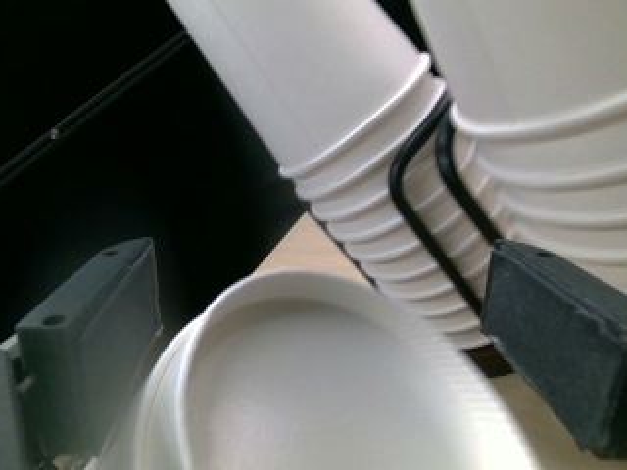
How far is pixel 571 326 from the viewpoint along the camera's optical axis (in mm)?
69

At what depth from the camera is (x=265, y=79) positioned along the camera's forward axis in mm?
175

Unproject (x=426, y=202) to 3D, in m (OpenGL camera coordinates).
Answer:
(0.047, 0.014, -0.185)

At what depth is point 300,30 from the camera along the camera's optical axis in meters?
0.166

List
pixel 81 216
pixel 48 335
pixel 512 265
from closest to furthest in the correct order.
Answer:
1. pixel 48 335
2. pixel 512 265
3. pixel 81 216

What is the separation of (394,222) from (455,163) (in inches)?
1.73

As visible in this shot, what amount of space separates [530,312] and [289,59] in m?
0.132

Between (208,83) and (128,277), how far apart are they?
4.657 ft

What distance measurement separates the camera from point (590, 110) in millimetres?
101

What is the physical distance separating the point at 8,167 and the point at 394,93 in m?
1.180

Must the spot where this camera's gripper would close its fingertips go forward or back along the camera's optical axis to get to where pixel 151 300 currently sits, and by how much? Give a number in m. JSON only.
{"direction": "back", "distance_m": 0.022}

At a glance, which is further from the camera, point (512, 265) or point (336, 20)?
point (336, 20)

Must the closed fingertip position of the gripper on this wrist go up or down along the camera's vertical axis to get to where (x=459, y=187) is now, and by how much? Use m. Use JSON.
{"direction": "up", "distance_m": 0.023}

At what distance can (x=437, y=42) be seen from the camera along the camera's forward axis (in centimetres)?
12.3

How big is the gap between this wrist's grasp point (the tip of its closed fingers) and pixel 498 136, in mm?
61

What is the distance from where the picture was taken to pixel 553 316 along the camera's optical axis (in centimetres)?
7.4

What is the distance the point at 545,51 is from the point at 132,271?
10.2cm

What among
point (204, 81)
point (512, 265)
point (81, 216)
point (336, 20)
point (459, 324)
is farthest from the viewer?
point (204, 81)

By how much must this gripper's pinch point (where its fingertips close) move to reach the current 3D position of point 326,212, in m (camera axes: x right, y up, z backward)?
(0.006, 0.017, -0.093)

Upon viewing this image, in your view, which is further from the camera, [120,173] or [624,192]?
[120,173]

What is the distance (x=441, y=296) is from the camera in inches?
8.23

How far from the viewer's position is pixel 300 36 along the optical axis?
0.546 ft

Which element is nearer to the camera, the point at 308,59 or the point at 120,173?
the point at 308,59

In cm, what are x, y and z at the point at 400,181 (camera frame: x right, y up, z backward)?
(3.4, 2.1, -17.2)

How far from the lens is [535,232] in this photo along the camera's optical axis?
141mm

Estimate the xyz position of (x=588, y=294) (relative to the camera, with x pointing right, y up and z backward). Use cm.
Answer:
(4.3, -0.9, -7.0)

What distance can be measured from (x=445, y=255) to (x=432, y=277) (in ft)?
0.062
